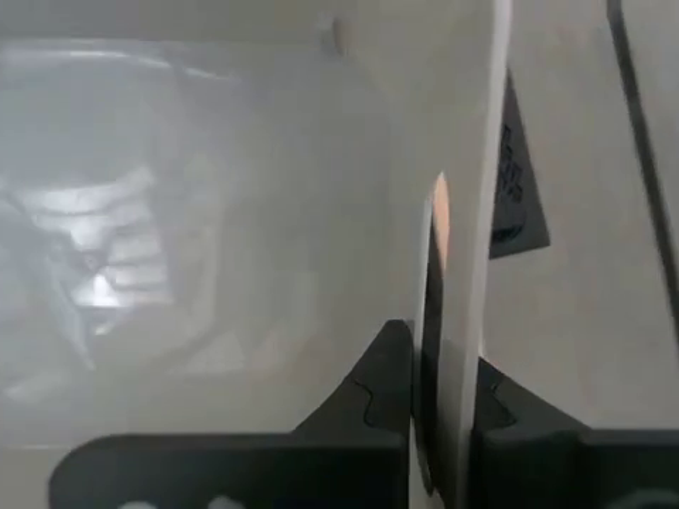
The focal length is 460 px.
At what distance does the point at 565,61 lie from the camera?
145.7 centimetres

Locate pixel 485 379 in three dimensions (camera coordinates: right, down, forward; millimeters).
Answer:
(24, 20, 73)

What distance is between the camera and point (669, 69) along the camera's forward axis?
5.292ft

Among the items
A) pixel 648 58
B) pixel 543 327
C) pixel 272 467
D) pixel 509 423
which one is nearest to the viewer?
pixel 272 467

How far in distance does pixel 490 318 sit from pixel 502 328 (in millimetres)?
48

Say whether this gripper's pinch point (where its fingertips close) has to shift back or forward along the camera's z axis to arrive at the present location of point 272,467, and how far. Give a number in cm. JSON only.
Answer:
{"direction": "back", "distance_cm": 7.2}

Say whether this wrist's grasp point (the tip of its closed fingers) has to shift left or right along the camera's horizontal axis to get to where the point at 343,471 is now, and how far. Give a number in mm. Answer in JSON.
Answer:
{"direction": "left", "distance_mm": 17}

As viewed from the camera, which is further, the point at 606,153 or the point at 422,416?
the point at 606,153

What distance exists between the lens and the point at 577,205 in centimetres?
138.9

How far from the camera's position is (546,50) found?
1.44m

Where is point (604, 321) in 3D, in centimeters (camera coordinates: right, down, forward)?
(81.4, 20.6, 135.6)

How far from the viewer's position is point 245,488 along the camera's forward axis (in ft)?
0.12

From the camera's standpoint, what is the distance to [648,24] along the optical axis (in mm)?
1612

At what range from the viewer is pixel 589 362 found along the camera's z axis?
1.31 m

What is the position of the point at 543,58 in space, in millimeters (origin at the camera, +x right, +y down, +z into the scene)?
(656, -628, 1430)

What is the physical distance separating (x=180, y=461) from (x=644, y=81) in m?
1.99

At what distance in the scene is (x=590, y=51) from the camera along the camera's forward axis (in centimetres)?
150.1

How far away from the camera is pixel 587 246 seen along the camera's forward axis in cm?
137.7

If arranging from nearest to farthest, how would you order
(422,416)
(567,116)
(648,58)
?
(422,416) → (567,116) → (648,58)

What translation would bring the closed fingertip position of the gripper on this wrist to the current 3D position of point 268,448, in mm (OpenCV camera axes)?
(-22, -4, -73)

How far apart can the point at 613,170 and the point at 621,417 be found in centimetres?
78.2

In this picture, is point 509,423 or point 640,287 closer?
point 509,423

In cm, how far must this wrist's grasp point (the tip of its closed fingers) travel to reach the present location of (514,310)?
125.6

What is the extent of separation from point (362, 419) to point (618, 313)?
1.58 m
